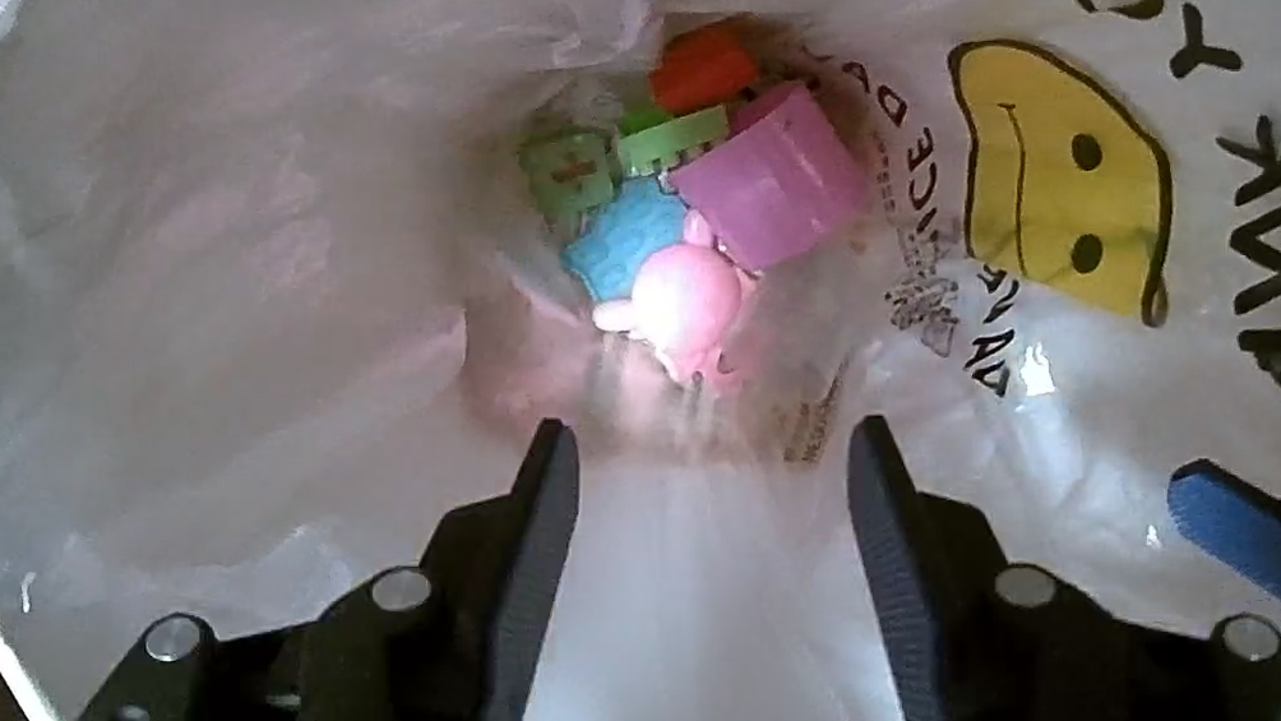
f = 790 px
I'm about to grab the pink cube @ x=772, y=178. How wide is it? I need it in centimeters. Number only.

6.1

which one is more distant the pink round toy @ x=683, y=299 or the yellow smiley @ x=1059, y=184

pink round toy

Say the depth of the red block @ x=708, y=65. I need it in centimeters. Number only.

28.7

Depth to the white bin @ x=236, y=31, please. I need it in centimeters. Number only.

7.7

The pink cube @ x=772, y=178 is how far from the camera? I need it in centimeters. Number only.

29.3

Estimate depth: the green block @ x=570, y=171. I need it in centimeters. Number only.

32.0

